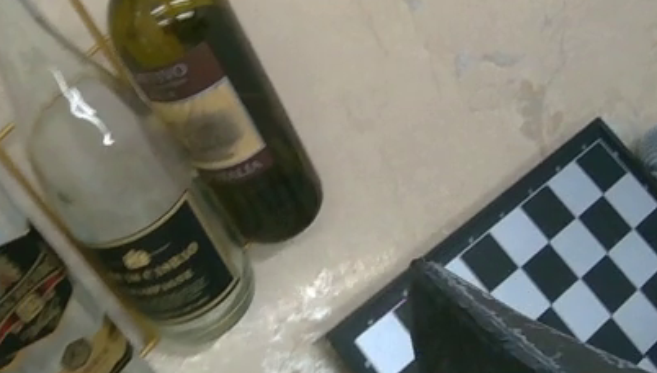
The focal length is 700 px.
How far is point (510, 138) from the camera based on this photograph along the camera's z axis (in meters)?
0.628

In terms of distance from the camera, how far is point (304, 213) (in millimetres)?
494

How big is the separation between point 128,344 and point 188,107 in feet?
0.477

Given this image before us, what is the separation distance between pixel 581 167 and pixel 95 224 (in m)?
0.414

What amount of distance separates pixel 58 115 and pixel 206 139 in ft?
0.324

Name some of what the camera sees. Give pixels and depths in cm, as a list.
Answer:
- wine bottle [97, 166]: 36.0 cm

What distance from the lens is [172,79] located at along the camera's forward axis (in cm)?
39.0

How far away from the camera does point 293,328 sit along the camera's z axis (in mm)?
519

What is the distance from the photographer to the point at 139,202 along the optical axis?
37.7 cm

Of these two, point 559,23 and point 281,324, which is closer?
point 281,324

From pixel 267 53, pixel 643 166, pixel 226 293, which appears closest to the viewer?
pixel 226 293

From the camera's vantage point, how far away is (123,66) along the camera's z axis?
0.400 metres

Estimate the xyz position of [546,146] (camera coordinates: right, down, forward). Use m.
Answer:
(0.186, -0.036, 0.636)

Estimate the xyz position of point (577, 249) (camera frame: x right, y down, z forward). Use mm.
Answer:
(193, 49, 585)

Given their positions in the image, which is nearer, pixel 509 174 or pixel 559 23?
pixel 509 174

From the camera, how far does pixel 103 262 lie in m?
0.398

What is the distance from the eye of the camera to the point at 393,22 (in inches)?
25.08

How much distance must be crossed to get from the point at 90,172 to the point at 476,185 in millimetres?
346
